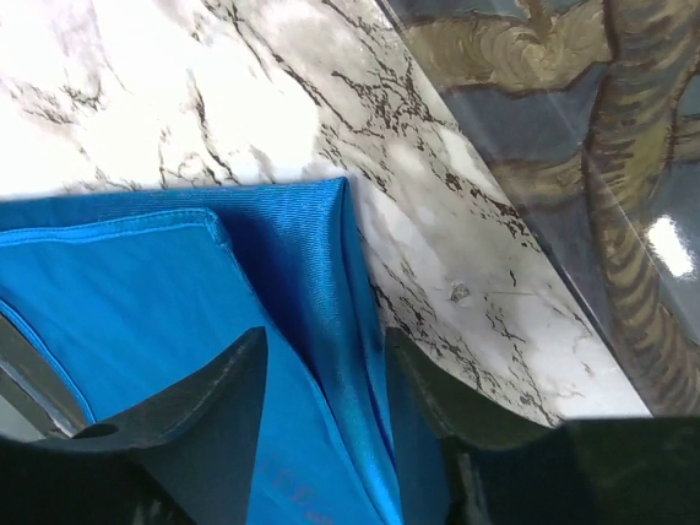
> In three-dimensional space, how far apart are the spot at pixel x=657, y=519 and the spot at pixel x=30, y=286?
0.28m.
> Could you tell me how far apart the spot at pixel x=470, y=75 and the spot at pixel x=418, y=515 really are?
0.08m.
> Checking: how far is the spot at pixel x=281, y=276 from the spot at pixel x=536, y=48?
0.09m.
> The spot at pixel x=293, y=216: less than 0.2m from camera? (yes/no)
Yes.
